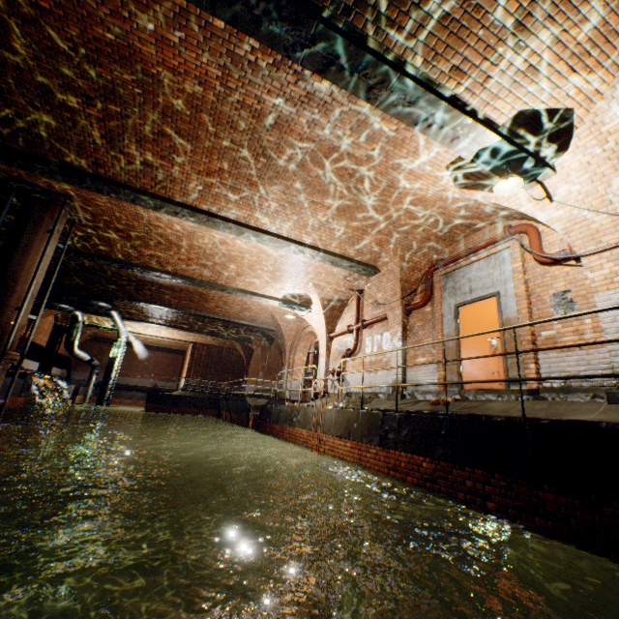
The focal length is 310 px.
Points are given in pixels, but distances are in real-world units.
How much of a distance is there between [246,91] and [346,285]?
8258 millimetres

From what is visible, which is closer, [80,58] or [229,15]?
[229,15]

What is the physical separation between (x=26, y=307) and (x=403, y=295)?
33.7 ft

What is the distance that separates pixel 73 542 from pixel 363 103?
52.6 ft

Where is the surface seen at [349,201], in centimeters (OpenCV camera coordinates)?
(97, -262, 751)

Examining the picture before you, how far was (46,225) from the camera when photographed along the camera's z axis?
8.16m

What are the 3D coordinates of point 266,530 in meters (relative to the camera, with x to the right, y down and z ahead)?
(-1.49, 7.68, 10.75)

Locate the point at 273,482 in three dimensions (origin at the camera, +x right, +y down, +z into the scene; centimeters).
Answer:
(-130, 621, 1113)

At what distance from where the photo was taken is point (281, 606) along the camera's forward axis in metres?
7.46

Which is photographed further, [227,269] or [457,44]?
[227,269]

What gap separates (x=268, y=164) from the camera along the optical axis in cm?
663

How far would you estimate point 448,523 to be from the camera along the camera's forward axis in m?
4.71

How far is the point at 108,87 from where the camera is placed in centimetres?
529

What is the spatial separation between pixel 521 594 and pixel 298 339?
582 inches

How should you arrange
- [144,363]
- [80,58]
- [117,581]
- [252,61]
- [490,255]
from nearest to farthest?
[252,61] → [80,58] → [490,255] → [117,581] → [144,363]

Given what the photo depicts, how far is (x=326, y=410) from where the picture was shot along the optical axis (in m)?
8.66

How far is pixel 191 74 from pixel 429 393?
854 centimetres

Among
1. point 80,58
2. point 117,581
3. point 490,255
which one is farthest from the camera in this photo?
point 117,581

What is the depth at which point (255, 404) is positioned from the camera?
1566 cm

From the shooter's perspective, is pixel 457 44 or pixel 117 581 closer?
pixel 457 44

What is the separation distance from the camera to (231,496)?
1479cm

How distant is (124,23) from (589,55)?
6.28 metres

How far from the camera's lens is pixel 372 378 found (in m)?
10.8
